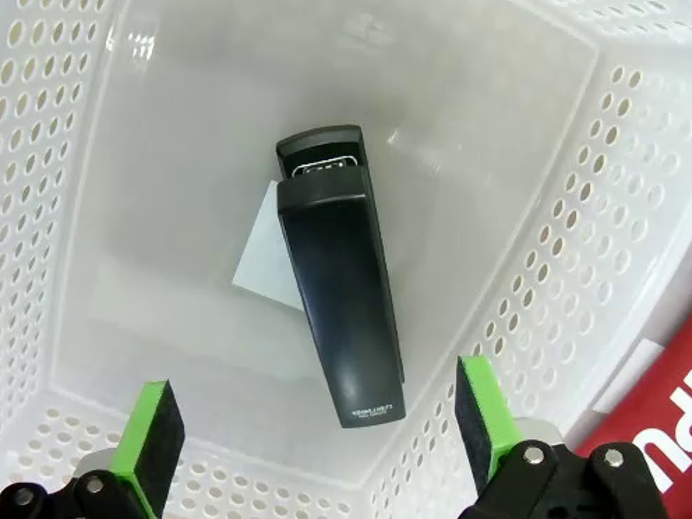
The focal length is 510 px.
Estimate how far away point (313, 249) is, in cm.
15.4
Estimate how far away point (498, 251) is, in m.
0.204
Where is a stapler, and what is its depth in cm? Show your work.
Location: (339, 292)
Edges: (296, 285), (387, 269)
Apparent size = √((387 - 296)² + (285 - 269)²) = 92 px
Real size ≈ 2.9 cm
Distance = focal length × real size / apparent size = 510 × 2.9 / 92 = 16.1 cm
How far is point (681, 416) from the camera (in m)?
0.188
